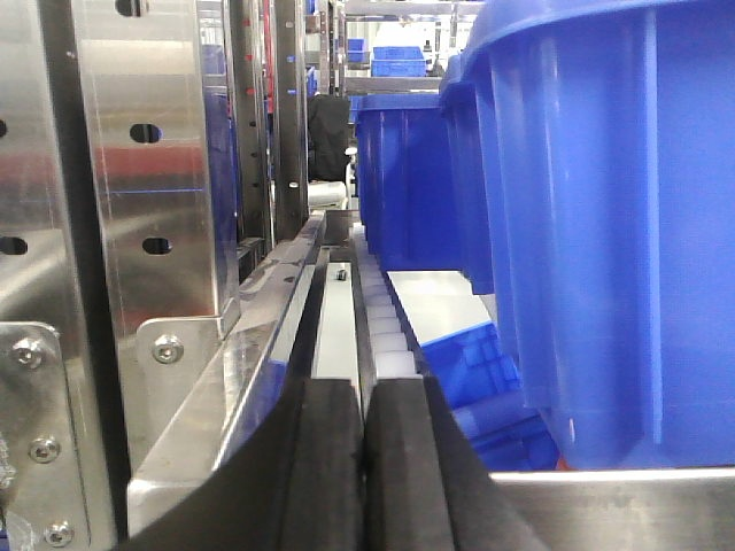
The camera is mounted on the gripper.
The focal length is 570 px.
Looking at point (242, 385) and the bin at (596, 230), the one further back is point (242, 385).
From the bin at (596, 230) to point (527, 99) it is 5.0 cm.
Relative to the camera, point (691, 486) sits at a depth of 20.8 cm.
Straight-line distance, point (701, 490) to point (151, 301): 23.2 cm.
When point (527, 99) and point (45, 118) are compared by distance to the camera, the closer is point (527, 99).
